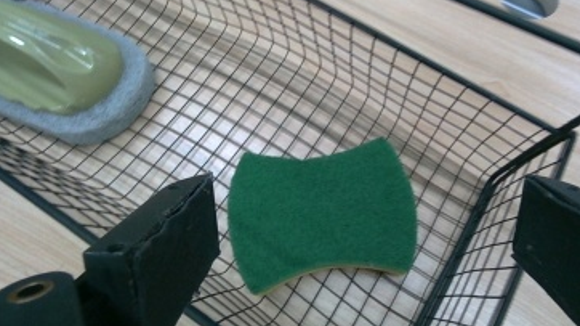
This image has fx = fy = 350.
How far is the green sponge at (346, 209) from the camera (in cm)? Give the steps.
Real size ≈ 9.9 cm
Edge pixels: (230, 227), (414, 200)
Size in pixels = sqrt((414 - 230)^2 + (227 - 200)^2) = 186 px
Distance from the camera = focal length * real size / size in pixels = 350 * 9.9 / 186 = 18.6 cm
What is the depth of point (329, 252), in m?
0.178
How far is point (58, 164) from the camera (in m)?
0.221
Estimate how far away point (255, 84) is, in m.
0.245
